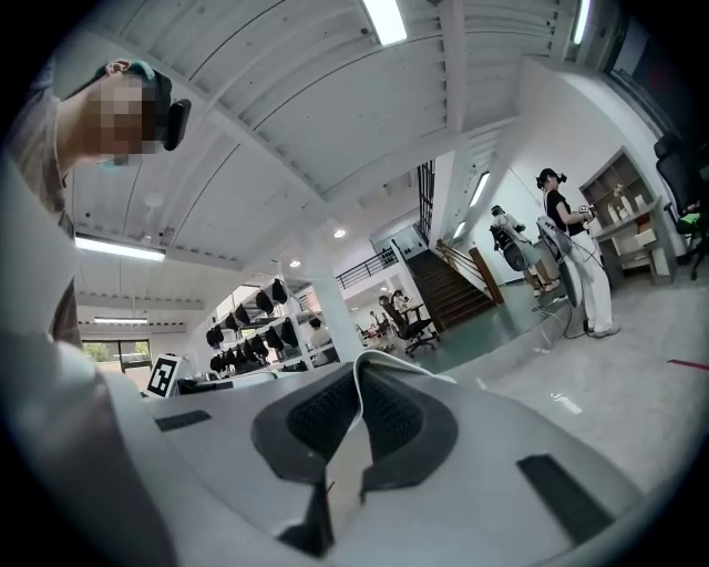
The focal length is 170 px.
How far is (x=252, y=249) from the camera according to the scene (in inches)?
103.18

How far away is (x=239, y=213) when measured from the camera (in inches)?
73.20

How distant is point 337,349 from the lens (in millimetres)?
1816

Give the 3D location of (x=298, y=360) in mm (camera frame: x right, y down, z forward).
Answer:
(-559, 738, 1453)

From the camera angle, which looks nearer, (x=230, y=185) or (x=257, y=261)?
(x=230, y=185)

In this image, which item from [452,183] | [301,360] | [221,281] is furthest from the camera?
[221,281]

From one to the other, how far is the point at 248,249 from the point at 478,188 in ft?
14.728

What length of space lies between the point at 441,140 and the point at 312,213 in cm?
201.6

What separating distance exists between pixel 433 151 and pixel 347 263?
271.10 inches

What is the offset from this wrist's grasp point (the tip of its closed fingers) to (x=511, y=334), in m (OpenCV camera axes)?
(1.735, 0.544, 1.359)

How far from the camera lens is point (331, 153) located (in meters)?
1.653

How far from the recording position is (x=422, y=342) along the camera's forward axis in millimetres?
2664

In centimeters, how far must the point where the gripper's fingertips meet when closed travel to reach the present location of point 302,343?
154.6

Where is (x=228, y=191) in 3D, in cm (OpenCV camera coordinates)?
(-147.5, -104.2, 150.5)

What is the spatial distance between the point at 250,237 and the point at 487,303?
460.0cm

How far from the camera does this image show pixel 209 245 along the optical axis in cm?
204.6

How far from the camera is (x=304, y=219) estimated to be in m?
2.265

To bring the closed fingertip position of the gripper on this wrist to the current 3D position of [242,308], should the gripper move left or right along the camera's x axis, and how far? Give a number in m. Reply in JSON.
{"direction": "left", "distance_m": 1.413}

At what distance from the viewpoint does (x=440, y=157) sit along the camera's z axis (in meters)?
2.231

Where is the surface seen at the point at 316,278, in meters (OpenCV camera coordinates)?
(-0.514, -0.045, 2.034)

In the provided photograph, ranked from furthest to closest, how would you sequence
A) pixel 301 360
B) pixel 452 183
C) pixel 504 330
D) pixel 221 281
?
1. pixel 221 281
2. pixel 452 183
3. pixel 504 330
4. pixel 301 360

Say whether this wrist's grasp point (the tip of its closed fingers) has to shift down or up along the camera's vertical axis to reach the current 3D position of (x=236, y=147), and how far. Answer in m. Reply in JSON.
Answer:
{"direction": "up", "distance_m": 1.334}

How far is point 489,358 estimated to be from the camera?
136.5 cm

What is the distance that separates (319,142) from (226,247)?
2100mm

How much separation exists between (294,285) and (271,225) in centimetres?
105.5

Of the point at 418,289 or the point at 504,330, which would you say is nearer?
the point at 504,330
